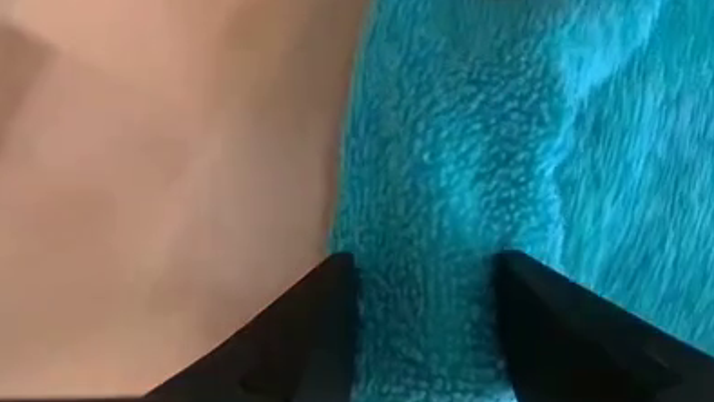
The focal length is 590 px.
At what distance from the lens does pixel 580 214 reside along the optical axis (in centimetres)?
13.5

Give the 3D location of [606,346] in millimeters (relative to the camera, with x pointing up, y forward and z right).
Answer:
(-17, 68, 29)

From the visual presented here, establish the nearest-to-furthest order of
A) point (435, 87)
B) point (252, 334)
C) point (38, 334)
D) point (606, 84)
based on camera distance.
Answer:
point (252, 334)
point (38, 334)
point (435, 87)
point (606, 84)

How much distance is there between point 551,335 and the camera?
0.259 feet

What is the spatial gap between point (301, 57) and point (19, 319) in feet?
0.247

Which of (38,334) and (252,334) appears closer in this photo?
(252,334)

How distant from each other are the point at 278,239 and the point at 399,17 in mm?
56

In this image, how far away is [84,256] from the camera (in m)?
0.107

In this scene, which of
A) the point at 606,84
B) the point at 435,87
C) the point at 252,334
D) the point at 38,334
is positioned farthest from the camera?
the point at 606,84

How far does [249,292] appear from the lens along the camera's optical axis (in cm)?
11.6

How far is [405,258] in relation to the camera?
11.2 cm

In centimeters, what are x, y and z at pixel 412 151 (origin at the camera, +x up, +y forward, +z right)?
(1.0, 11.8, 1.1)

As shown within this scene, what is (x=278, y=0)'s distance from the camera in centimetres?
13.3

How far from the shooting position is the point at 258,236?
0.389 ft

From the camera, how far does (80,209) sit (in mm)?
109

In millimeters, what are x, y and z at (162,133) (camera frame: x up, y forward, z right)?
(14, 117, -39)

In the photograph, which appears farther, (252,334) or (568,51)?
(568,51)

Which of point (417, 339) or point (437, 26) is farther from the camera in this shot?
point (437, 26)

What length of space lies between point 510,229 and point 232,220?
55 mm

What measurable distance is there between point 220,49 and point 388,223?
5.2 cm

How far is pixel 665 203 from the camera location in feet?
0.467

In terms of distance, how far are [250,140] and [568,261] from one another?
0.246ft

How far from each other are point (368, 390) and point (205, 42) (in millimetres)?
78
